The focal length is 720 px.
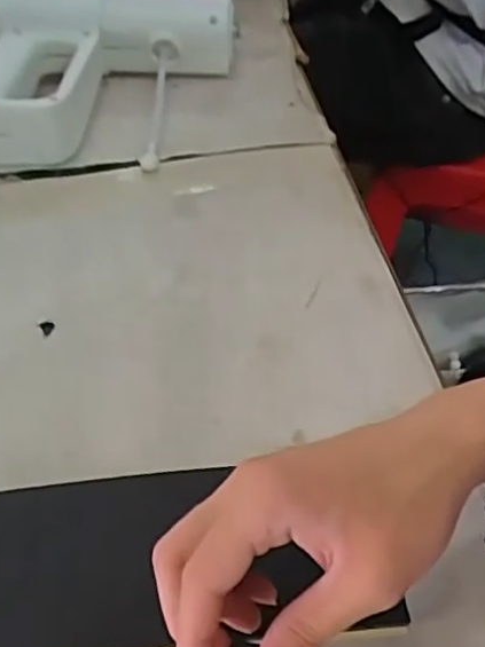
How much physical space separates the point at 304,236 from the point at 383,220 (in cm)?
58.0

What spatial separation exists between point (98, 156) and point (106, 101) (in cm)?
7.8

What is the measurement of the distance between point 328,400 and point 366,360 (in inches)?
1.56

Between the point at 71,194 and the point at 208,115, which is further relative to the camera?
the point at 208,115

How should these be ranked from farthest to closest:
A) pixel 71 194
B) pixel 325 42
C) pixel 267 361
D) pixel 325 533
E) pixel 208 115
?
1. pixel 325 42
2. pixel 208 115
3. pixel 71 194
4. pixel 267 361
5. pixel 325 533

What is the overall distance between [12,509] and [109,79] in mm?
408

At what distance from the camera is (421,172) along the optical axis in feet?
3.24

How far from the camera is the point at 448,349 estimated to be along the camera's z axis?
1079 millimetres

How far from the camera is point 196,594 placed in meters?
0.26

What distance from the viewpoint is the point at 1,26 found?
1.954 feet

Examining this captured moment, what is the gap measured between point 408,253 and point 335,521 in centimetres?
88.3

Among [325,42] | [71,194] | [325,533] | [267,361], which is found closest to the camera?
[325,533]

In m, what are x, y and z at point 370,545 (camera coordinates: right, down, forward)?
(0.048, 0.083, 0.267)

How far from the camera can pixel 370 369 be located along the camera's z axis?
45.8 cm

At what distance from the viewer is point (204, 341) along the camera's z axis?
1.509 feet

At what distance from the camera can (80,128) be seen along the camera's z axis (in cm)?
55.6

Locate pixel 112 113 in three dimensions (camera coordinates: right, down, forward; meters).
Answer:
(-0.108, -0.174, 0.608)

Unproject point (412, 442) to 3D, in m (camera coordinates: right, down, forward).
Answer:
(0.068, 0.048, 0.291)

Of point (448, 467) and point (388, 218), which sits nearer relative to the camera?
point (448, 467)

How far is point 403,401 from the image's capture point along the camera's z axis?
0.45m

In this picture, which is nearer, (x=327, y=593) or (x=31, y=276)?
(x=327, y=593)

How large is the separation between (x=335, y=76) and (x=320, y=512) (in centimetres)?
86.2

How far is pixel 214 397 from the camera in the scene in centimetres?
43.5
